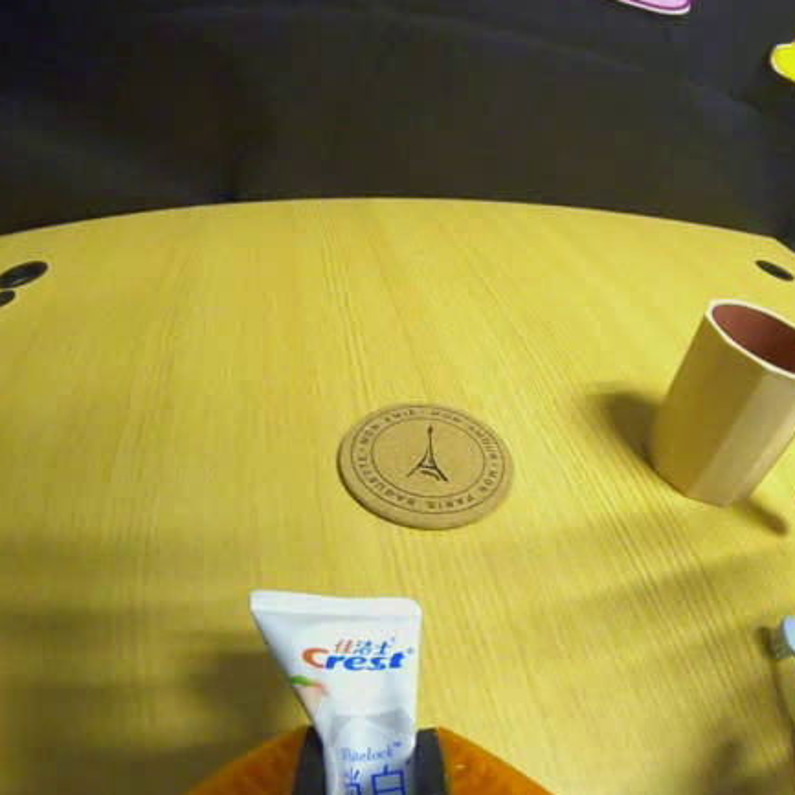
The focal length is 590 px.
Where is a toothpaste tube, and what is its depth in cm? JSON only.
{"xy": [344, 639], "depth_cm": 13.0}
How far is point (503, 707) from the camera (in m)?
0.217
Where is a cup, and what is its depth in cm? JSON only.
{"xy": [759, 369], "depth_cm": 23.3}
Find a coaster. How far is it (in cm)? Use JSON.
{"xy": [425, 461], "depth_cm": 30.8}
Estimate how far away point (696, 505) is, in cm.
30.0
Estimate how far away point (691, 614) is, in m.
0.250
